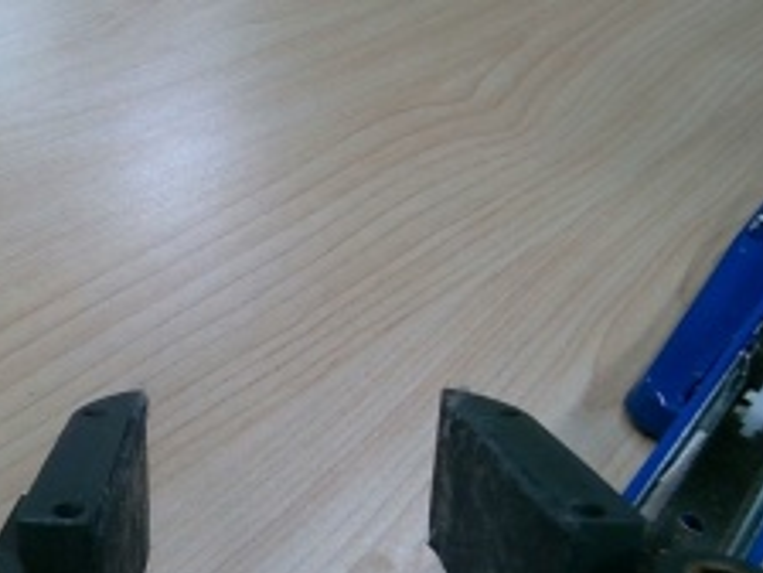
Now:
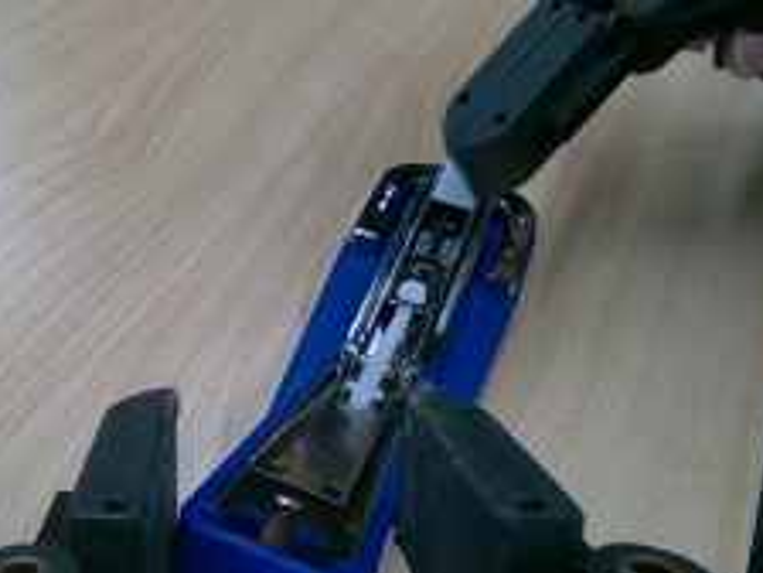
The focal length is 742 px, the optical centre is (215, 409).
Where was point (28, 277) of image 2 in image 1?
[402, 209]
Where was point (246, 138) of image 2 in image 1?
[629, 123]
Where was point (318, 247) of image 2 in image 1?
[703, 233]
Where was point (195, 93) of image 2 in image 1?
[576, 76]
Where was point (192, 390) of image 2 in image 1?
[559, 336]
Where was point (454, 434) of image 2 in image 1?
on the gripper
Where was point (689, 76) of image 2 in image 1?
out of view
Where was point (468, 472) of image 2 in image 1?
on the gripper
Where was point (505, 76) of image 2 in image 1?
out of view
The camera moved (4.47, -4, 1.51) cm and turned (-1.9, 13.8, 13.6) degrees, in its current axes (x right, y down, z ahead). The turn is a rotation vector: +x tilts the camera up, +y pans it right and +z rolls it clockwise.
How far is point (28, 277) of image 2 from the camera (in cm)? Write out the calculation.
Same point in image 1: (402, 209)
Lens distortion: small
Without the rotation = (402, 209) rotated by (1.9, -13.8, -13.6) degrees = (168, 170)
Parallax in x = 168 - 28 = 140 px
Pixels from centre = 168 - 215 = -47 px
Depth = (focal length · move right - pixels from centre · move ahead) / parallax = (742 · 4.47 - (-47) · 1.51) / 140 = (3316.74 - (-70.97)) / 140 = 3387.71 / 140 = 24.2 cm
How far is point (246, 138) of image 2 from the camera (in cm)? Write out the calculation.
Same point in image 1: (629, 123)
Lens distortion: small
Without the rotation = (629, 123) rotated by (1.9, -13.8, -13.6) degrees = (351, 57)
Parallax in x = 351 - 246 = 105 px
Pixels from centre = 351 - 215 = 136 px
Depth = (focal length · move right - pixels from centre · move ahead) / parallax = (742 · 4.47 - 136 · 1.51) / 105 = (3316.74 - 205.36) / 105 = 3111.38 / 105 = 29.6 cm
